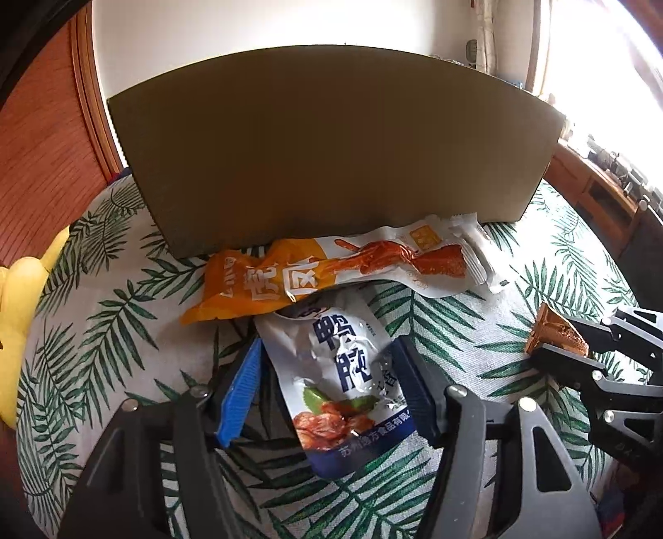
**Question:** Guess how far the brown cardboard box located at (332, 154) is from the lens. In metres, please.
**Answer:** 0.121

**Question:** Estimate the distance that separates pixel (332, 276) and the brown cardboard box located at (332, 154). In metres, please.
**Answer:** 0.064

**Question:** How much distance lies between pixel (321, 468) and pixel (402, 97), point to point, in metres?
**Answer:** 0.166

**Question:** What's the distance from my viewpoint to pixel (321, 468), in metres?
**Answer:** 0.077

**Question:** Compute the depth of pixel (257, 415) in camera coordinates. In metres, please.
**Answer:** 0.101

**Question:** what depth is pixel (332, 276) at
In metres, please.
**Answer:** 0.130

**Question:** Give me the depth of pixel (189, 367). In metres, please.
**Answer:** 0.113

